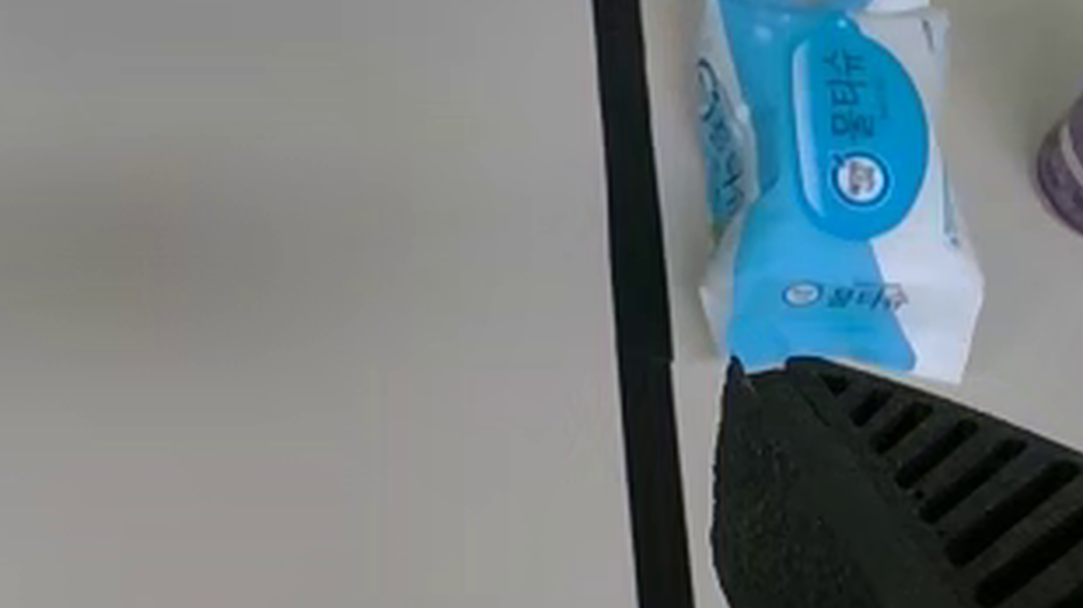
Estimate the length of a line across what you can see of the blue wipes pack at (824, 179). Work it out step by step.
Physical size ≈ 7.8 cm
Opposite edges: (709, 181), (946, 178)
Size in the image = sqrt((946 - 709)^2 + (181 - 178)^2) = 237 px
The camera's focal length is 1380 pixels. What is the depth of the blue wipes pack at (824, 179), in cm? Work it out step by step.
Depth = focal length * physical size / size in the image = 1380 * 7.8 / 237 = 45.4 cm
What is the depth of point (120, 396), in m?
0.462
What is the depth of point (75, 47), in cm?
52.1
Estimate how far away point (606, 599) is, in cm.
43.7
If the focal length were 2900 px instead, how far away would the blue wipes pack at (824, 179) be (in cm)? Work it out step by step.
Depth = focal length * physical size / size in the image = 2900 * 7.8 / 237 = 95.4 cm
